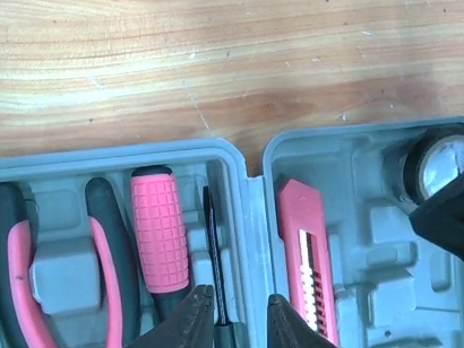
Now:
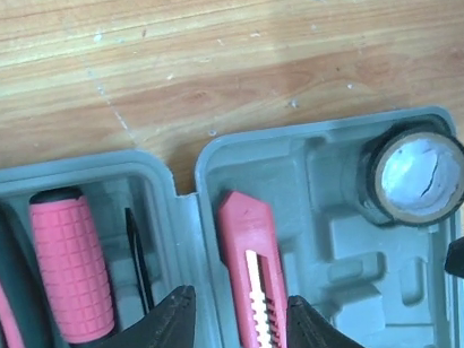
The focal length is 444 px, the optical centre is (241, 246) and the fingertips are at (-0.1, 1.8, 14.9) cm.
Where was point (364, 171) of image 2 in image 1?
[402, 170]
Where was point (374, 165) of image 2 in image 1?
[412, 166]
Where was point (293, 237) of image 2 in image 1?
[338, 222]
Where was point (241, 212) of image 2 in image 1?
[296, 198]
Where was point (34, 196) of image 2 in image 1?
[135, 170]
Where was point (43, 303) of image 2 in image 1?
[135, 258]
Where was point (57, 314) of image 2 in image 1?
[145, 267]
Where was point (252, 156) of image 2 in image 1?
[309, 150]
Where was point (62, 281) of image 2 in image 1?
[153, 240]
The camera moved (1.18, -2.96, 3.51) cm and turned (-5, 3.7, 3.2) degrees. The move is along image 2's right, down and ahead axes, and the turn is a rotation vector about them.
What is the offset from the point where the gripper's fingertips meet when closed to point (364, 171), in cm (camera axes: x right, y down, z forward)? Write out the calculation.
Match in image 1: (402, 170)
Lens distortion: small
Without the rotation = (402, 170) rotated by (5, -3.7, -3.2) degrees = (368, 123)
Parallax in y = 123 - 171 = -48 px
Pixels from centre = 123 - 246 = -123 px
Depth = (focal length * move down - pixels from centre * move ahead) / parallax = (444 * (-2.96) - (-123) * 3.51) / (-48) = (-1314.24 - (-431.73)) / (-48) = -882.51 / (-48) = 18.4 cm
Right of the camera = (x - centre x) * depth / focal length = (364 - 241) * 18.4 / 444 = 5.1 cm
Down from the camera = (y - centre y) * depth / focal length = (171 - 246) * 18.4 / 444 = -3.1 cm
Offset = (right, down, depth) - fingertips = (5.1, -3.1, 18.4) - (-0.1, 1.8, 14.9) = (5.2, -4.9, 3.5) cm
Would the fingertips close on that exact spot? no
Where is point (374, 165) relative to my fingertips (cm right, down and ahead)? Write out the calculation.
Match in image 1: (412, 166)
Lens distortion: small
Without the rotation = (412, 166) rotated by (5, -3.7, -3.2) degrees = (377, 119)
Parallax in y = 119 - 165 = -46 px
Pixels from centre = 119 - 246 = -127 px
Depth = (focal length * move down - pixels from centre * move ahead) / parallax = (444 * (-2.96) - (-127) * 3.51) / (-46) = (-1314.24 - (-445.77)) / (-46) = -868.47 / (-46) = 18.9 cm
Right of the camera = (x - centre x) * depth / focal length = (374 - 241) * 18.9 / 444 = 5.7 cm
Down from the camera = (y - centre y) * depth / focal length = (165 - 246) * 18.9 / 444 = -3.4 cm
Offset = (right, down, depth) - fingertips = (5.7, -3.4, 18.9) - (-0.1, 1.8, 14.9) = (5.8, -5.2, 4.0) cm
Would the fingertips close on that exact spot? no
